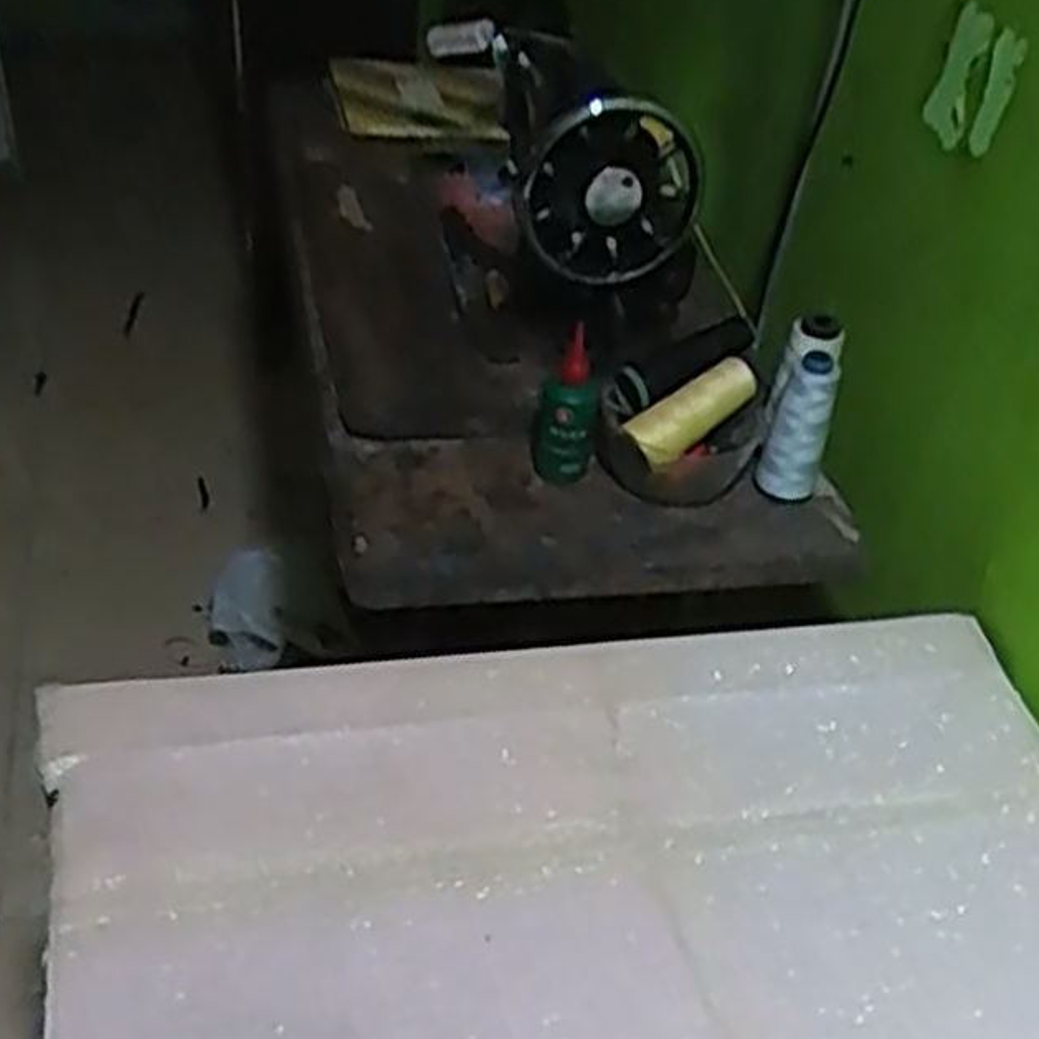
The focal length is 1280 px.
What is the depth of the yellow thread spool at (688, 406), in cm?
95.1
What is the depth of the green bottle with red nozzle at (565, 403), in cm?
93.2
